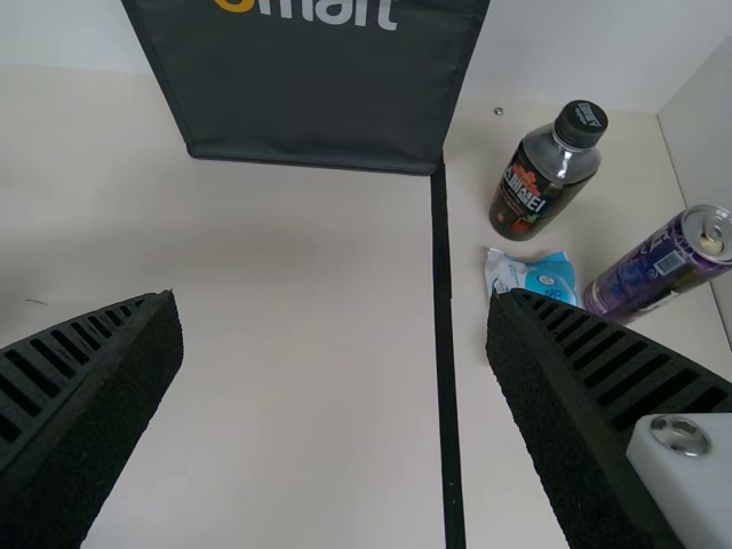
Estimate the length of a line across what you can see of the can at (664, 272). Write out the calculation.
Real size: about 5.6 cm
Endpoints: (647, 239), (676, 296)
Apparent size = sqrt((676 - 647)^2 + (296 - 239)^2) = 64 px
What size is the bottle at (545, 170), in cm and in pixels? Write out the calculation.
Real size: about 16.3 cm
Endpoints: (494, 228), (601, 109)
Apparent size = sqrt((601 - 494)^2 + (228 - 109)^2) = 160 px
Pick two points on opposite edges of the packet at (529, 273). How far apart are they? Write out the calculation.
Real size: about 8.8 cm
Endpoints: (485, 268), (574, 279)
Apparent size = sqrt((574 - 485)^2 + (279 - 268)^2) = 90 px
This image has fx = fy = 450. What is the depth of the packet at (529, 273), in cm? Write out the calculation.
Distance from the camera = focal length * real size / apparent size = 450 * 8.8 / 90 = 44.0 cm
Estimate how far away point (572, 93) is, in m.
0.589
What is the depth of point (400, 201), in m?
0.518
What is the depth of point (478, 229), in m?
0.512
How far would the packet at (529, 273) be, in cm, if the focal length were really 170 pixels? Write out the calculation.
Distance from the camera = focal length * real size / apparent size = 170 * 8.8 / 90 = 16.6 cm
